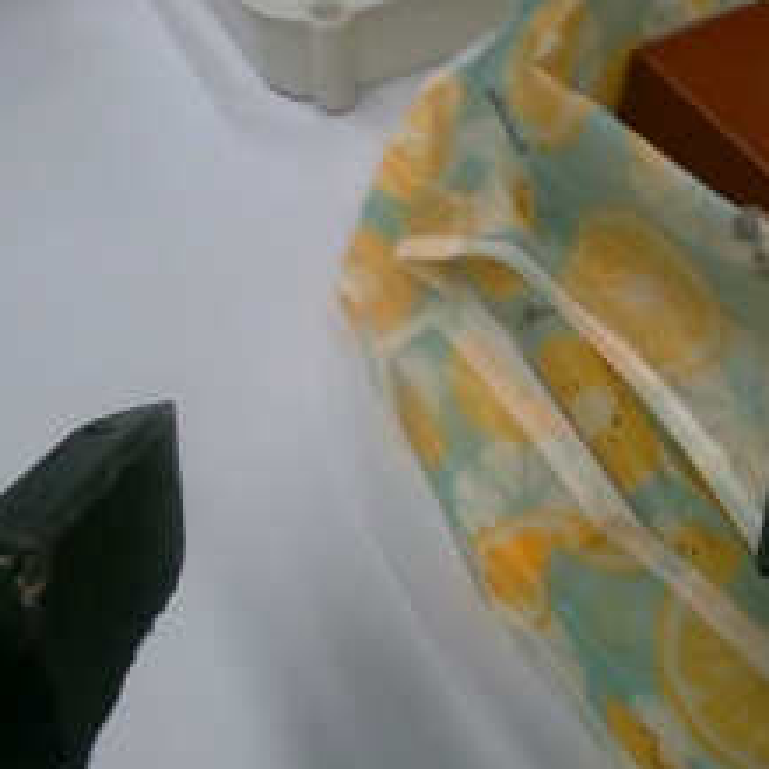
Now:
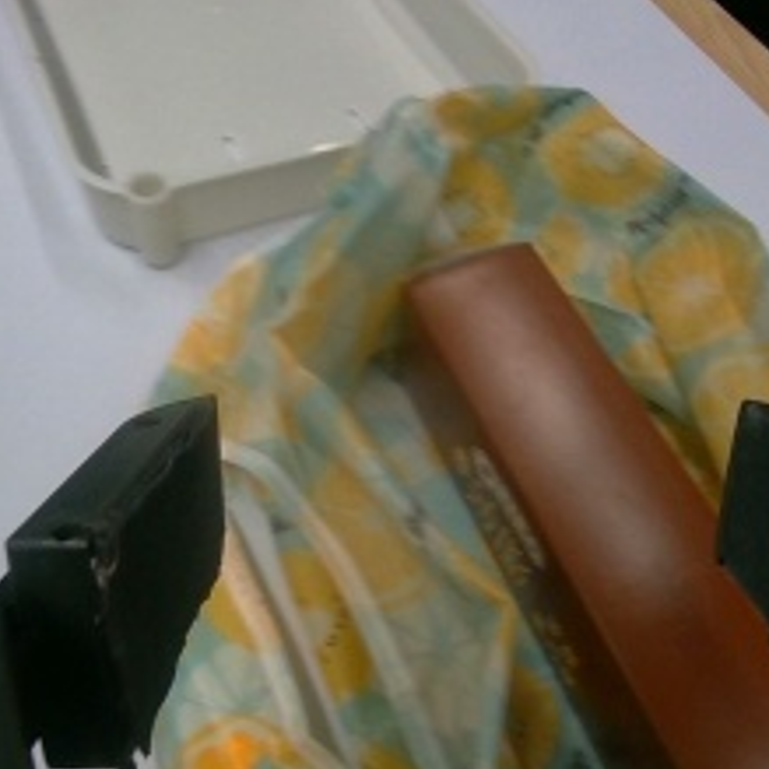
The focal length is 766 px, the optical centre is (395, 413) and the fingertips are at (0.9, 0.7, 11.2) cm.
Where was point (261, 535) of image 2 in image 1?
[501, 338]
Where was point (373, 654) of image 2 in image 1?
[669, 430]
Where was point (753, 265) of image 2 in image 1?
out of view
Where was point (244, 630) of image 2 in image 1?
[511, 423]
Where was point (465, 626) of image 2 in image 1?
out of view
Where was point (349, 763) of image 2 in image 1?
[666, 540]
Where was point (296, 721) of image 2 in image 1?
[598, 500]
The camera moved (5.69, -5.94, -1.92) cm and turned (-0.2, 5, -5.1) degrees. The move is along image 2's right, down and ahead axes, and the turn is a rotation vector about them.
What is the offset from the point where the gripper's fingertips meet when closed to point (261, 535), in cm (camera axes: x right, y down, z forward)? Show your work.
Same point in image 1: (501, 338)
Lens distortion: small
Corrected for the turn = (501, 338) rotated by (0.2, -5, 5.1) degrees = (440, 343)
Parallax in y = 343 - 535 = -192 px
Pixels from centre = 343 - 413 = -70 px
Depth = (focal length * move down - pixels from centre * move ahead) / parallax = (766 * (-5.94) - (-70) * (-1.92)) / (-192) = (-4550.04 - 134.4) / (-192) = -4684.44 / (-192) = 24.4 cm
Right of the camera = (x - centre x) * depth / focal length = (261 - 395) * 24.4 / 766 = -4.3 cm
Down from the camera = (y - centre y) * depth / focal length = (535 - 413) * 24.4 / 766 = 3.9 cm
Offset = (right, down, depth) - fingertips = (-4.3, 3.9, 24.4) - (0.9, 0.7, 11.2) = (-5.2, 3.2, 13.2) cm
If I closed now, would that point be between the fingertips? no
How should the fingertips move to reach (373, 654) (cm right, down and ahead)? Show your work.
Same point in image 1: (669, 430)
Lens distortion: small
Corrected for the turn = (669, 430) rotated by (0.2, -5, 5.1) degrees = (593, 448)
Parallax in x = 593 - 373 = 220 px
Pixels from centre = 593 - 395 = 198 px
Depth = (focal length * move right - pixels from centre * move ahead) / parallax = (766 * 5.69 - 198 * (-1.92)) / 220 = (4358.54 - (-380.16)) / 220 = 4738.7 / 220 = 21.5 cm
Right of the camera = (x - centre x) * depth / focal length = (373 - 395) * 21.5 / 766 = -0.6 cm
Down from the camera = (y - centre y) * depth / focal length = (654 - 413) * 21.5 / 766 = 6.8 cm
Offset = (right, down, depth) - fingertips = (-0.6, 6.8, 21.5) - (0.9, 0.7, 11.2) = (-1.5, 6.1, 10.3) cm
If I closed now, would that point be between the fingertips? no
